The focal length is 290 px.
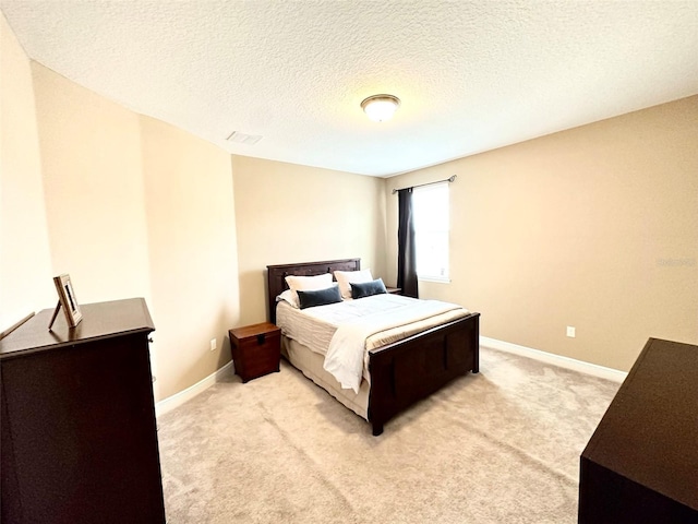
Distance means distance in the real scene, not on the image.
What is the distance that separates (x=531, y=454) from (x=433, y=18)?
104 inches

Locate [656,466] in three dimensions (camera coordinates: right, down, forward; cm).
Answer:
(74, 49, 69)

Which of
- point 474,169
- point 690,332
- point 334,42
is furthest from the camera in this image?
point 474,169

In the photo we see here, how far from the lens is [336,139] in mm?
3090

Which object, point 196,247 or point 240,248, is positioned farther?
point 240,248

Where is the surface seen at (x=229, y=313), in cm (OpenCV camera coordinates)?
(-137, 59, 327)

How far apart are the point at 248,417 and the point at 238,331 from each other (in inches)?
38.7

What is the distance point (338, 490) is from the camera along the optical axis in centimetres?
167

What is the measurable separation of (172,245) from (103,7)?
1687mm

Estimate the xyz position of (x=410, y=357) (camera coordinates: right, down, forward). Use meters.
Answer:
(0.51, 0.79, 2.37)

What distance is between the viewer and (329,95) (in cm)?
216

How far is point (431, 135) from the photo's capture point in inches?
120

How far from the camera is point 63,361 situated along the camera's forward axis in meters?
0.98

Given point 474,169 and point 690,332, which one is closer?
point 690,332

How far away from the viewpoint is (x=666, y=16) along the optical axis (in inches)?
57.8

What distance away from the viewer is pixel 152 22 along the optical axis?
1392 mm

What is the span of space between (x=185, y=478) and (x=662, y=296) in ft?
13.3

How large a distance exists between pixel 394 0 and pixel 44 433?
7.25ft

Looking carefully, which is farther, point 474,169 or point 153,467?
point 474,169

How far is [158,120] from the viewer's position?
8.05 ft

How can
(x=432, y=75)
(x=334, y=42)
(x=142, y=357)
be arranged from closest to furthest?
(x=142, y=357) → (x=334, y=42) → (x=432, y=75)

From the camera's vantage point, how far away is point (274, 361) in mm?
3184

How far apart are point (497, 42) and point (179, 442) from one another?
3.34 m
